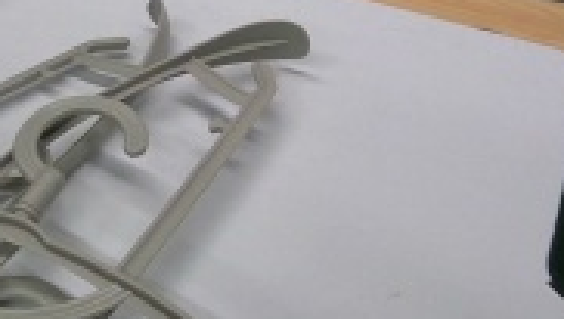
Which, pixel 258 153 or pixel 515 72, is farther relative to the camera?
pixel 515 72

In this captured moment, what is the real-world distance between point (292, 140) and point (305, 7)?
0.141 metres

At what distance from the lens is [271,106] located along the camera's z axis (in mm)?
387

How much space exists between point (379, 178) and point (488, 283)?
0.072 meters

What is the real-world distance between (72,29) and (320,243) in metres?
0.247

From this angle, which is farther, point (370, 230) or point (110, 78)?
point (110, 78)

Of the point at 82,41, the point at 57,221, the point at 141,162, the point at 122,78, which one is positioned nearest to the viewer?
the point at 57,221

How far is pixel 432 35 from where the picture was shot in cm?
44.2

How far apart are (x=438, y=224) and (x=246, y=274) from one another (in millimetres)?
91

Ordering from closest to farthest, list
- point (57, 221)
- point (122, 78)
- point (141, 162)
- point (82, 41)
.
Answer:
point (57, 221)
point (141, 162)
point (122, 78)
point (82, 41)

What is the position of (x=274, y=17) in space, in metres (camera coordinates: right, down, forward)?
(-0.006, -0.098, 0.459)

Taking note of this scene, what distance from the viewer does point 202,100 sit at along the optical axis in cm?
39.1

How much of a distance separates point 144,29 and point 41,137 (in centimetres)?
13.4

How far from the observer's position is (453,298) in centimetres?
29.3

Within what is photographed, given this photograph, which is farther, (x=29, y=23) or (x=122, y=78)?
(x=29, y=23)

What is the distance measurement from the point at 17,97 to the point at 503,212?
0.275 meters

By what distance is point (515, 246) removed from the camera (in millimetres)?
314

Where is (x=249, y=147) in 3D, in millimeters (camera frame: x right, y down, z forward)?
(-18, -7, 360)

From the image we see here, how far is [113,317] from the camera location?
0.918 feet

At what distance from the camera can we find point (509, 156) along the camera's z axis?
0.357m

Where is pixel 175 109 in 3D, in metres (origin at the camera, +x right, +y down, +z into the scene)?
(-0.062, -0.029, 0.384)

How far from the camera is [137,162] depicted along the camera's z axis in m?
0.350

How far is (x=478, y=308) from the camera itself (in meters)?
0.290
